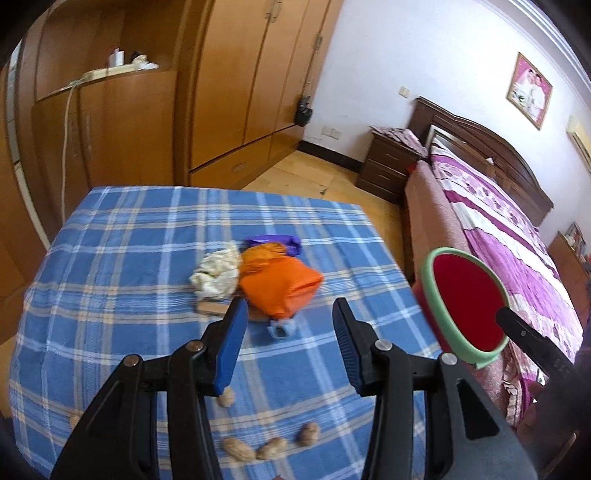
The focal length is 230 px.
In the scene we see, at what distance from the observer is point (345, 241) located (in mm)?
369

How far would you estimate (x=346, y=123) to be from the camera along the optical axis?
1891 mm

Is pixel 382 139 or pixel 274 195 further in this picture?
pixel 382 139

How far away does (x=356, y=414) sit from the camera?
0.566 ft

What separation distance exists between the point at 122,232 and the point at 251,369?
0.257 metres

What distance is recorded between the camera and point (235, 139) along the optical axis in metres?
1.003

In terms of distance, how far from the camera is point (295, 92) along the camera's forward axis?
137.0 cm

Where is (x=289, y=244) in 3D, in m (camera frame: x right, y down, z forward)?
(-0.005, 0.001, 0.297)

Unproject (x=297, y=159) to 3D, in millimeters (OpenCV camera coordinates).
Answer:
(51, -796, 2026)

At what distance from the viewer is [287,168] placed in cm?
183.1

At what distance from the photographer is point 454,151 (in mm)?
1516

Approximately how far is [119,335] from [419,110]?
2.291 m

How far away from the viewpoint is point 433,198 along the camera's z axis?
108.2 centimetres

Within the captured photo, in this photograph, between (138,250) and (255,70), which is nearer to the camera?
(138,250)

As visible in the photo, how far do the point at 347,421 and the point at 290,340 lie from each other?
0.106 m

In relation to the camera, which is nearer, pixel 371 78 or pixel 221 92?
pixel 221 92

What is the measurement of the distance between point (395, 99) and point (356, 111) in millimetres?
392
